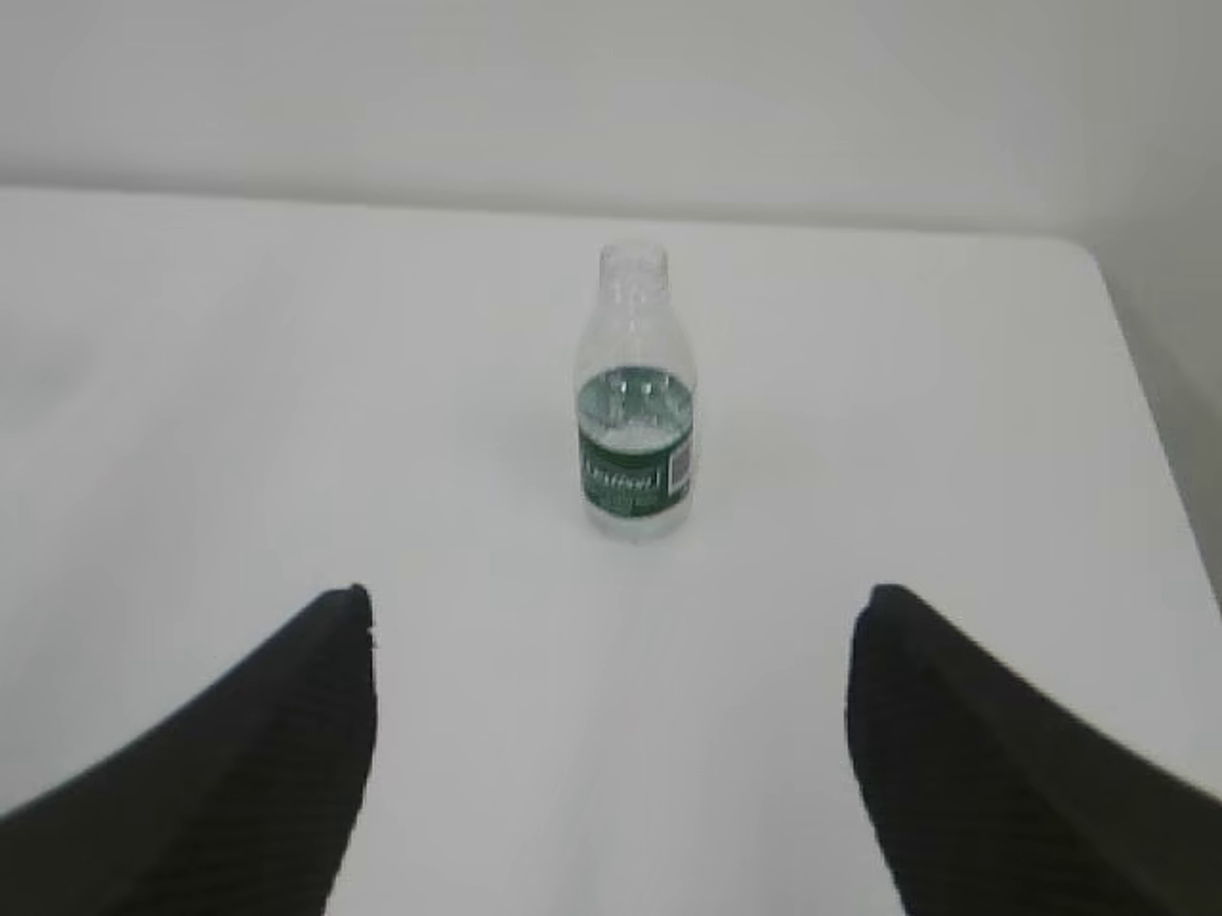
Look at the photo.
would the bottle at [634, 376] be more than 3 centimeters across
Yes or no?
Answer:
yes
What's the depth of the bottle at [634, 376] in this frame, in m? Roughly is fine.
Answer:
0.42 meters
